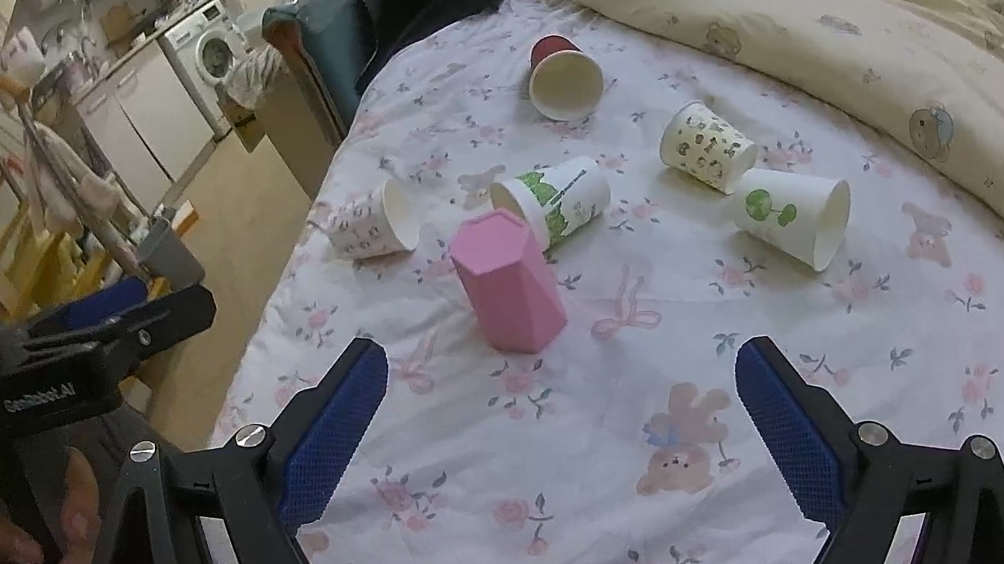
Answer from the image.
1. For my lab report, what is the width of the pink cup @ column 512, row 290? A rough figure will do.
~5 cm
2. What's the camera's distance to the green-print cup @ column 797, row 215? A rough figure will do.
~28 cm
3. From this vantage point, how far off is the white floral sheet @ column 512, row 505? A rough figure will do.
~23 cm
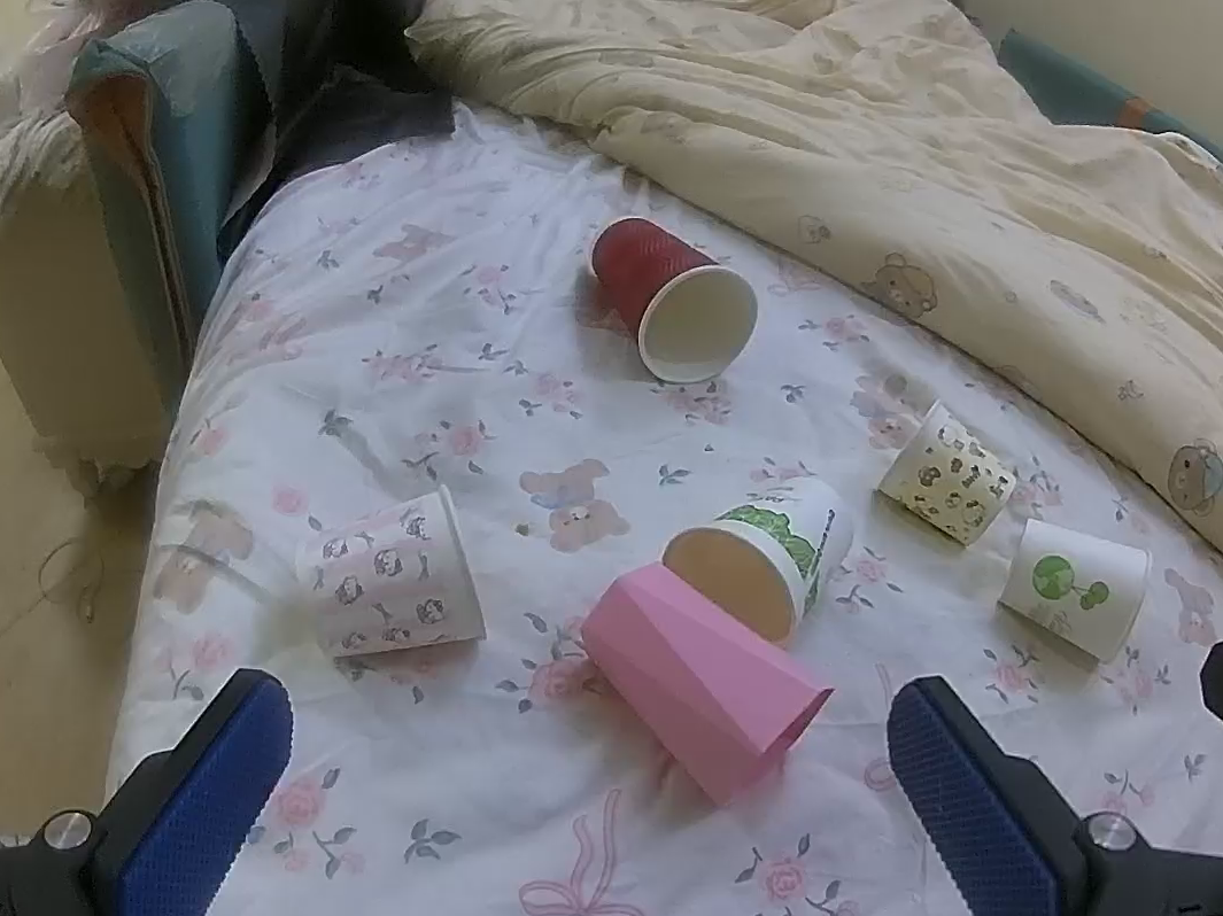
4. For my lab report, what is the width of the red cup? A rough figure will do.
~7 cm
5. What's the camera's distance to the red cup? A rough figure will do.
~45 cm
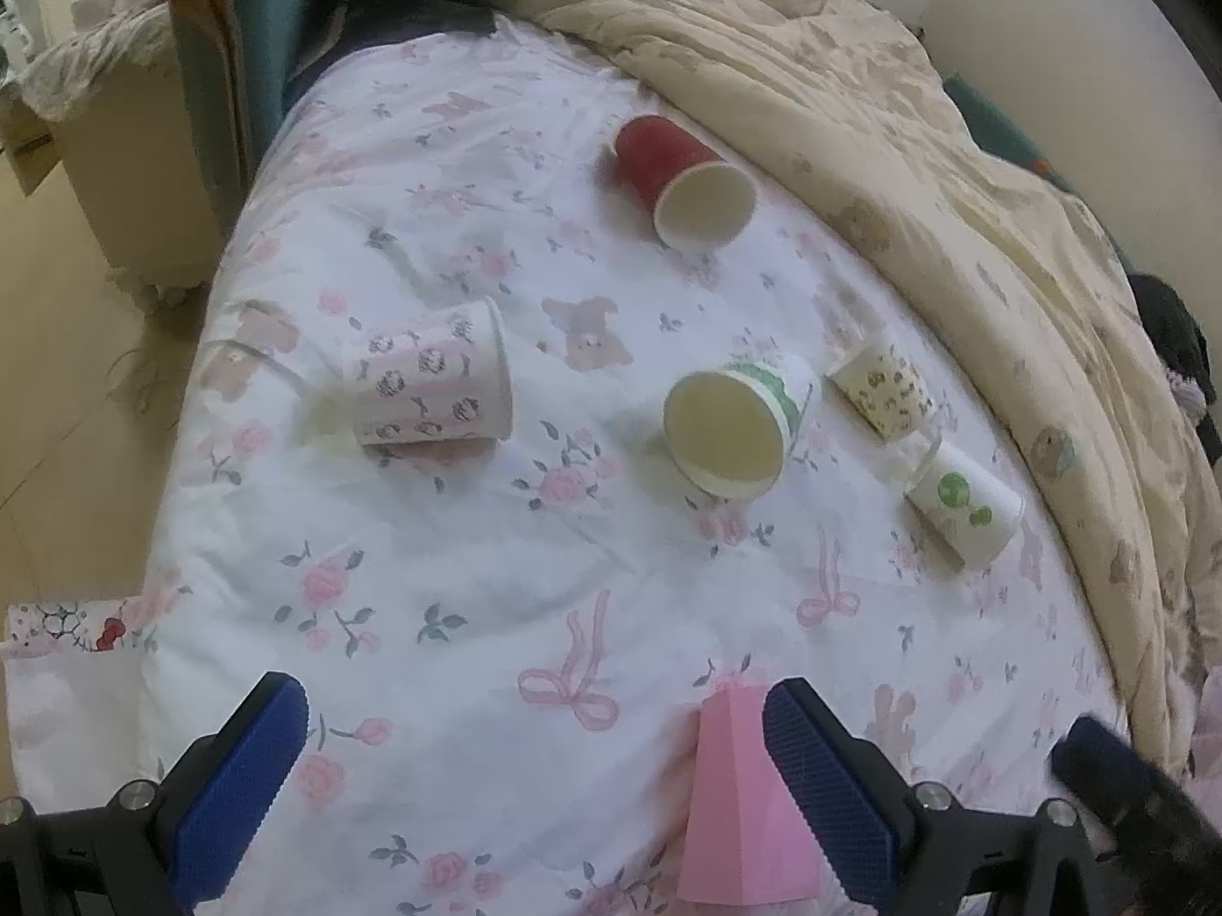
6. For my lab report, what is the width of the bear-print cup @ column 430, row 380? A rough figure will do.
~7 cm
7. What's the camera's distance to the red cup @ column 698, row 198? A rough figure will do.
~33 cm
